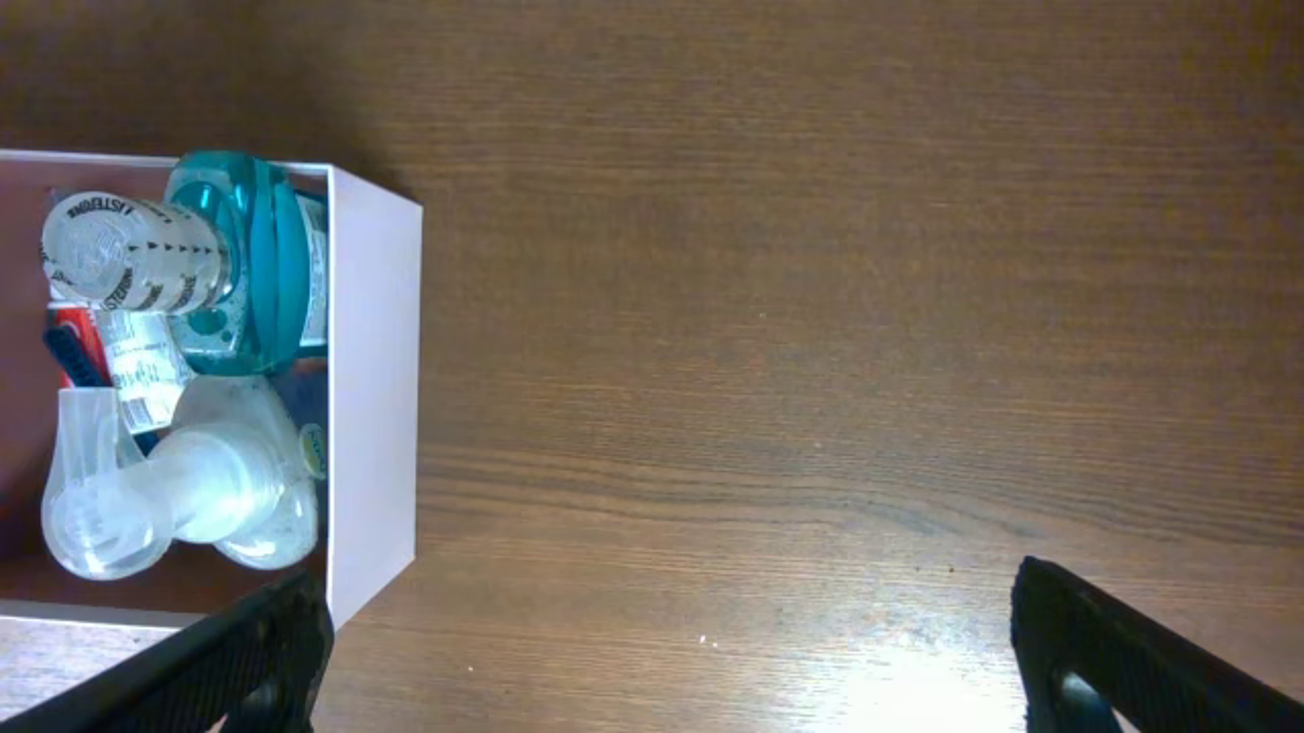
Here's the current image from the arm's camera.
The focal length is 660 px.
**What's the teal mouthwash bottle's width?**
0.088 m

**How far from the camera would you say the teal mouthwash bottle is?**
0.200 m

